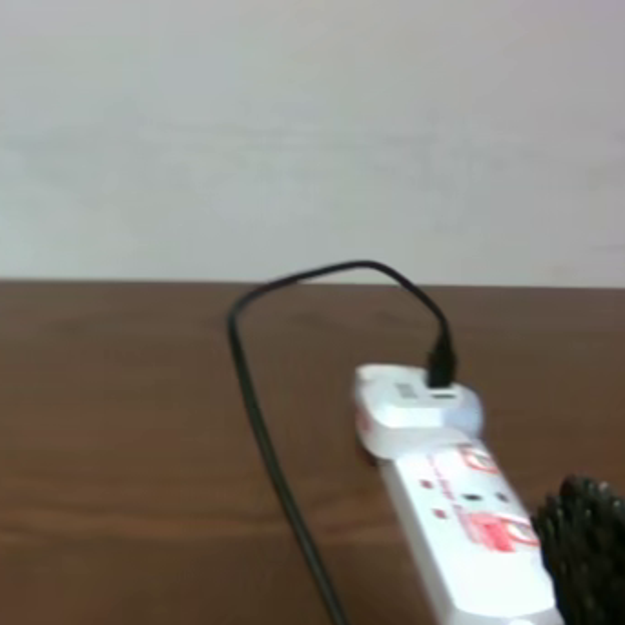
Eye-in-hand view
Moving straight along its axis, the tool tip reaches the level of the white adapter near x=463, y=516 after 0.168 m.
The sideways correction needed to align the end effector with the white adapter near x=463, y=516 is 0.120 m to the right.
